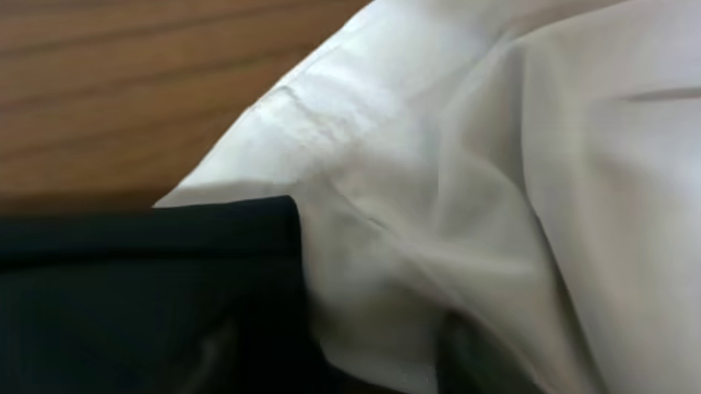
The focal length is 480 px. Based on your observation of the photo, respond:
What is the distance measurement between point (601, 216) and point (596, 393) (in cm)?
3.3

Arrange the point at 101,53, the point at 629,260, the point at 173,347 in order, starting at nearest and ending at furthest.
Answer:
the point at 629,260 → the point at 173,347 → the point at 101,53

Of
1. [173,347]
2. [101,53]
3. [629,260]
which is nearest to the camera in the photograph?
[629,260]

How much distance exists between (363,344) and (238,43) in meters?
0.087

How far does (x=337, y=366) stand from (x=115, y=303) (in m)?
0.056

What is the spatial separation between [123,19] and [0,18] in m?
0.045

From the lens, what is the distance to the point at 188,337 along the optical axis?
11.3cm

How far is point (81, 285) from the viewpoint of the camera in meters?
0.118

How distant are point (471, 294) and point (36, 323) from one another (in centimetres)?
10.5

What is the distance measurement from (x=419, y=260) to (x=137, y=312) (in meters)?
0.069

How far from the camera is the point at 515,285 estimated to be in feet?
0.311

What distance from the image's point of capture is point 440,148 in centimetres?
10.9

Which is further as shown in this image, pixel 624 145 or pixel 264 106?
pixel 264 106

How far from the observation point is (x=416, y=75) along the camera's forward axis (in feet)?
0.381

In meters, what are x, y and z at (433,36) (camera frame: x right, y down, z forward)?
(0.021, -0.040, 0.118)

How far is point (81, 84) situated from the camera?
0.136 metres

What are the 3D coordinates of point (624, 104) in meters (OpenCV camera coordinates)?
(0.059, -0.020, 0.104)

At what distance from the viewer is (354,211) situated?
0.108 m

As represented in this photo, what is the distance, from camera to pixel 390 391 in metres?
0.102

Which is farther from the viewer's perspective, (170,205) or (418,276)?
(170,205)

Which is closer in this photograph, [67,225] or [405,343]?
[405,343]

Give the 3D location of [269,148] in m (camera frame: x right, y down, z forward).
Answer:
(-0.020, -0.012, 0.119)

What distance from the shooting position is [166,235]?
0.383 ft
